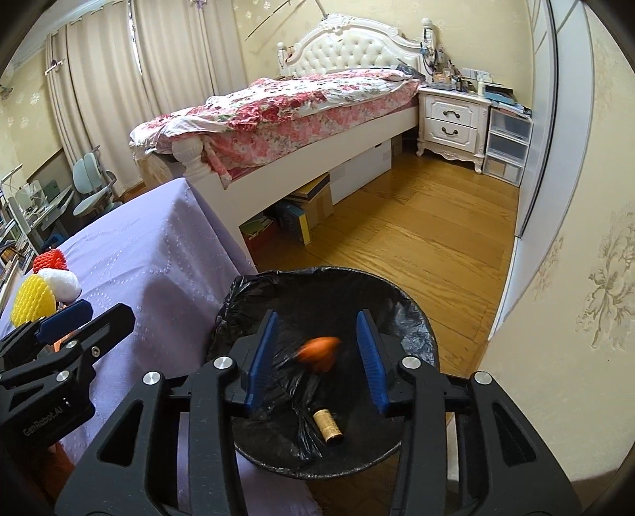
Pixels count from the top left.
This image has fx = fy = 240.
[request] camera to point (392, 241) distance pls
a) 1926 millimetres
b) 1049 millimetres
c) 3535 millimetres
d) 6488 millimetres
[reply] b) 1049 millimetres
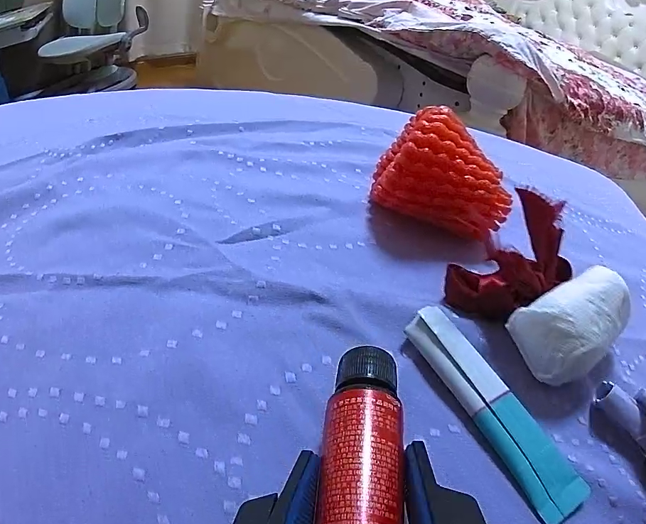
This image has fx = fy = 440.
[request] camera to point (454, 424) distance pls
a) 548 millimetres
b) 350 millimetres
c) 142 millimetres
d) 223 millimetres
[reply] c) 142 millimetres
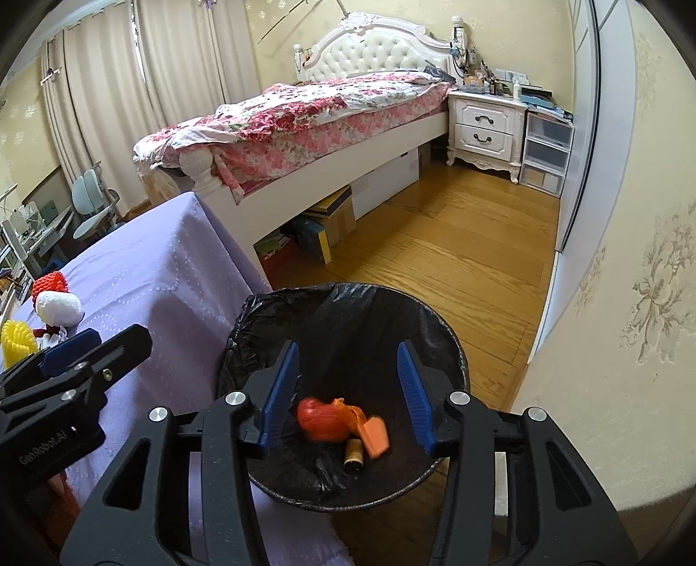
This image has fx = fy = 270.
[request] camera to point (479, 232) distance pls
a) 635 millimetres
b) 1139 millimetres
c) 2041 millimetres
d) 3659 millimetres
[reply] b) 1139 millimetres
